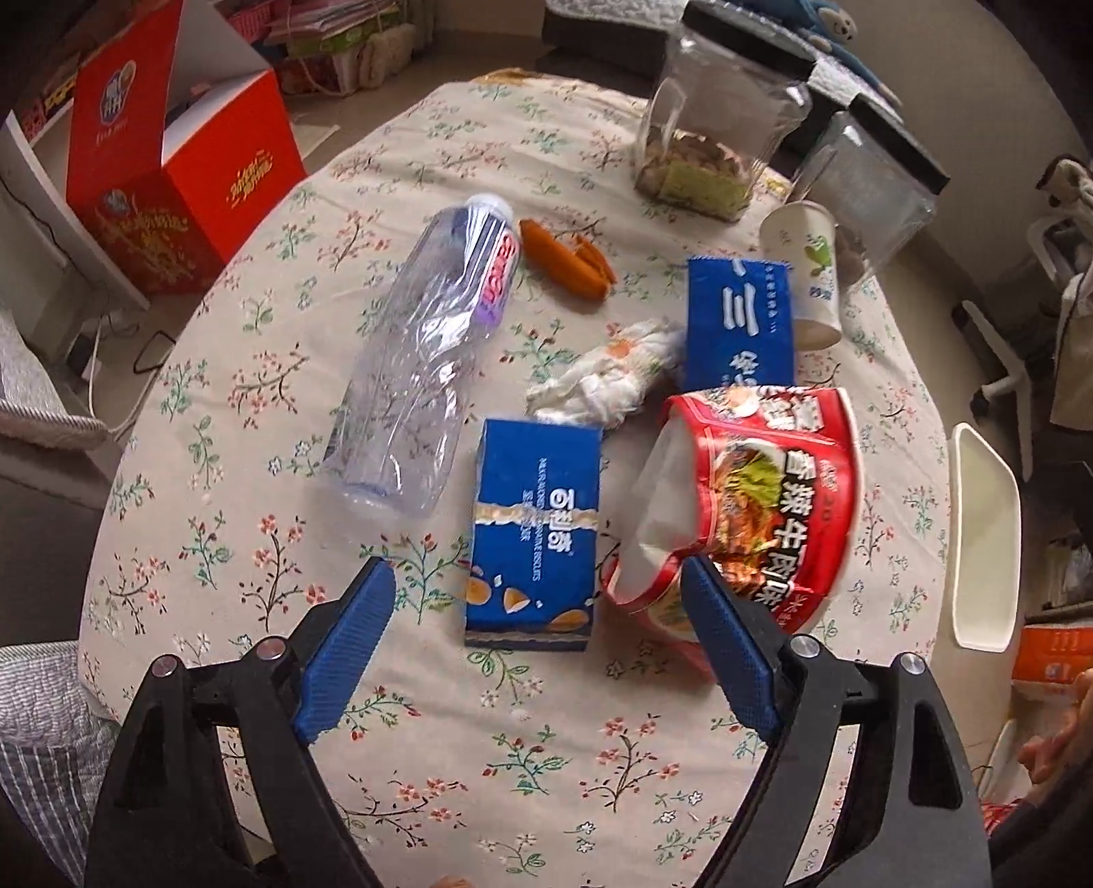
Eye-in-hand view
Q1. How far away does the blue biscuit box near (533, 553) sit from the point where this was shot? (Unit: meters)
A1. 0.176m

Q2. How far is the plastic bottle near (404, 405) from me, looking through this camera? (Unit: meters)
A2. 0.157m

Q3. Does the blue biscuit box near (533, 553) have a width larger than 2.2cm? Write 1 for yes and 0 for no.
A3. 1

